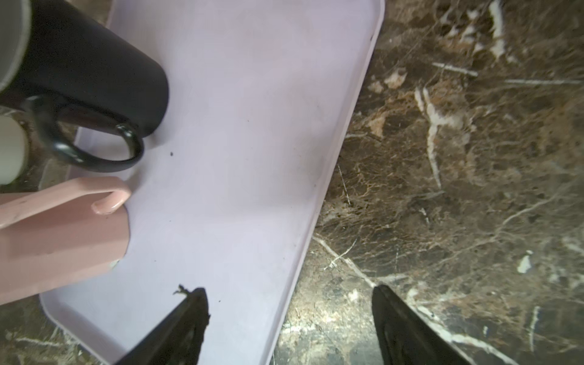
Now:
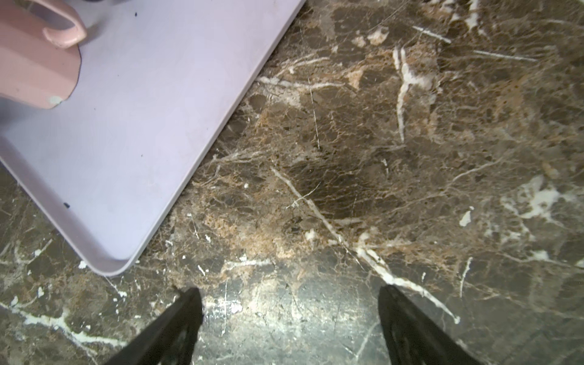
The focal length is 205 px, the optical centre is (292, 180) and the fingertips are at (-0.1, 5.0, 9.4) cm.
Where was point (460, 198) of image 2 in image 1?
[515, 243]
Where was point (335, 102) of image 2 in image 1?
[359, 153]
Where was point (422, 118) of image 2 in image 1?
[457, 160]
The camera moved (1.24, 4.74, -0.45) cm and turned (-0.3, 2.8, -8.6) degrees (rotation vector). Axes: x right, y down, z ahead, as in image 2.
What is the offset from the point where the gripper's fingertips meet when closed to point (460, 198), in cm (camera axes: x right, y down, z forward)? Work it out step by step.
In image 1: (515, 243)
Lens distortion: small
Corrected for the turn = (515, 243) rotated by (0.3, -2.8, 8.6) degrees = (483, 269)
Disparity in y = 269 - 198 = 71 px
Pixels from centre = 269 - 180 = 89 px
Depth = (focal length * move down - pixels from centre * move ahead) / disparity = (205 * 4.74 - 89 * (-0.45)) / 71 = (971.7 - (-40.05)) / 71 = 1011.75 / 71 = 14.2 cm
Right of the camera = (x - centre x) * depth / focal length = (460 - 292) * 14.2 / 205 = 11.6 cm
Down from the camera = (y - centre y) * depth / focal length = (198 - 180) * 14.2 / 205 = 1.2 cm
From the fingertips = (right, down, depth) - fingertips = (11.6, 1.2, 14.2) - (-0.1, 5.0, 9.4) = (11.7, -3.8, 4.8) cm
Between the fingers? no
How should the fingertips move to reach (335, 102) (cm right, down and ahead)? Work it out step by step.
In image 1: (359, 153)
Lens distortion: small
Corrected for the turn = (359, 153) rotated by (0.3, -2.8, 8.6) degrees = (351, 162)
Disparity in y = 162 - 102 = 60 px
Pixels from centre = 162 - 180 = -18 px
Depth = (focal length * move down - pixels from centre * move ahead) / disparity = (205 * 4.74 - (-18) * (-0.45)) / 60 = (971.7 - 8.1) / 60 = 963.6 / 60 = 16.1 cm
Right of the camera ≈ 3.4 cm
Down from the camera ≈ -5.8 cm
From the fingertips = (right, down, depth) - fingertips = (3.4, -5.8, 16.1) - (-0.1, 5.0, 9.4) = (3.5, -10.8, 6.7) cm
Between the fingers? no
